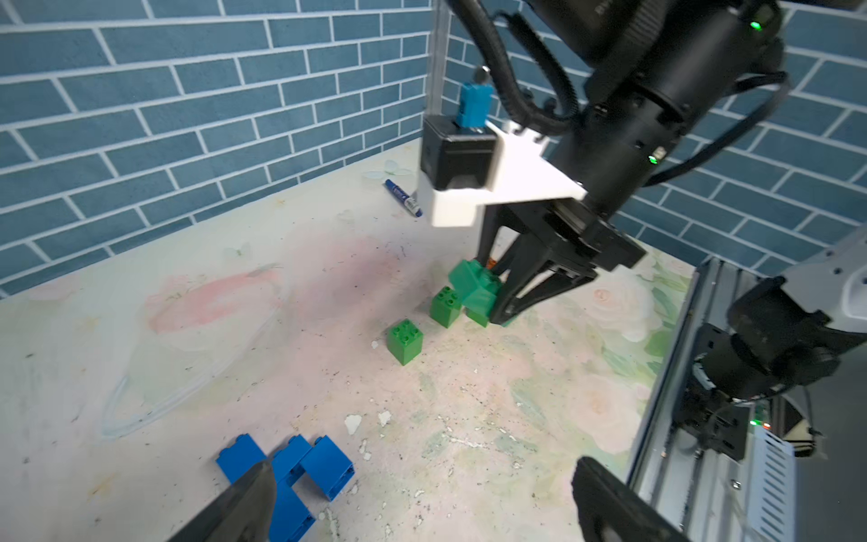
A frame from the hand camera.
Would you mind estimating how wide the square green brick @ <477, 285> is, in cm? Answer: It's about 4.1 cm across.
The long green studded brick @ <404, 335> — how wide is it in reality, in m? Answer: 0.045 m, roughly.
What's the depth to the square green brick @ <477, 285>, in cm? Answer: 22.9 cm, roughly.
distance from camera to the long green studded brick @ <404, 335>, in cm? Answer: Maybe 36.9 cm.
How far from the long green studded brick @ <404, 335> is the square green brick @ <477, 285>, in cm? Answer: About 16.3 cm.
